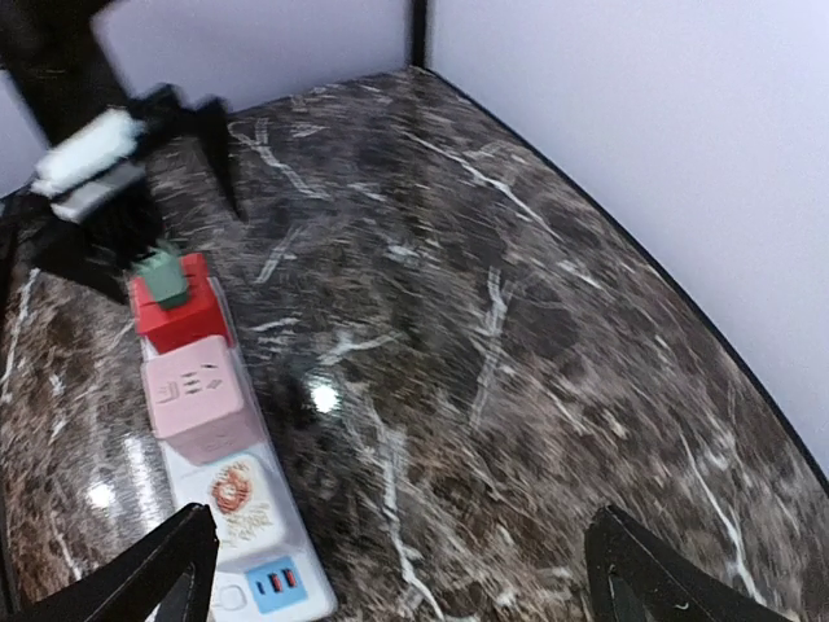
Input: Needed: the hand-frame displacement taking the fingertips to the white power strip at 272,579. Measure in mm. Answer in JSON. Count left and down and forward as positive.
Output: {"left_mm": 83, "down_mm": 169, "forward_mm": 80}
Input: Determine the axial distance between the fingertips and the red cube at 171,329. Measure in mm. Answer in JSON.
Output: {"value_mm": 191}
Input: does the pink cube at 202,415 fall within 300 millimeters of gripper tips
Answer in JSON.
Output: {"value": true}
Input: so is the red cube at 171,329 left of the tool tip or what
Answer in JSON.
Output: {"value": true}
